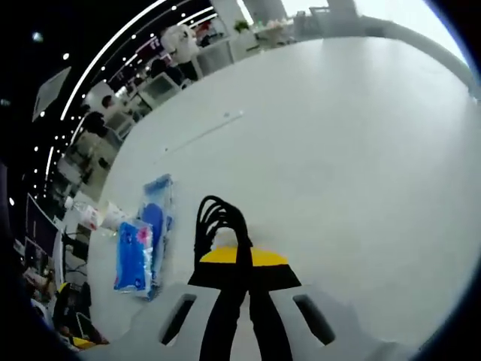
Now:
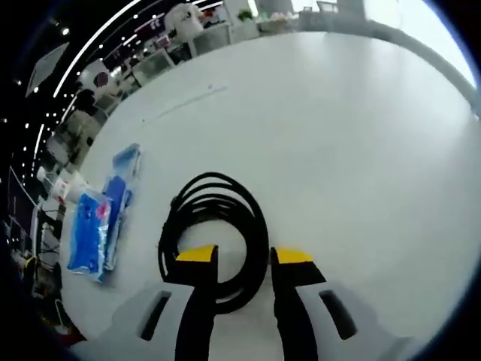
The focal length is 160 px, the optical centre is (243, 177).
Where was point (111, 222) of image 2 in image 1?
[155, 245]
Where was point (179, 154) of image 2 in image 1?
[212, 183]
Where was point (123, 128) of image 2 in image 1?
[145, 155]
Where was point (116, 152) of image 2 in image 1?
[145, 180]
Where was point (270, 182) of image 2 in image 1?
[292, 202]
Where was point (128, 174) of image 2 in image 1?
[164, 202]
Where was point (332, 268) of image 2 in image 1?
[341, 262]
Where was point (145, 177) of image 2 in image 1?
[182, 203]
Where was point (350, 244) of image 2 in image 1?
[354, 244]
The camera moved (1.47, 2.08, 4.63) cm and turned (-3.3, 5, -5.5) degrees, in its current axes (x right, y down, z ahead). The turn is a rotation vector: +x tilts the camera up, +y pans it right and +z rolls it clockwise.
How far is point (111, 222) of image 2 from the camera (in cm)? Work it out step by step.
In image 1: (155, 245)
Lens distortion: too large to triangulate
Depth ≈ 16.9 cm
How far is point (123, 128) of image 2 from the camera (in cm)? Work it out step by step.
In image 1: (145, 155)
Lens distortion: too large to triangulate
Depth ≈ 38.4 cm
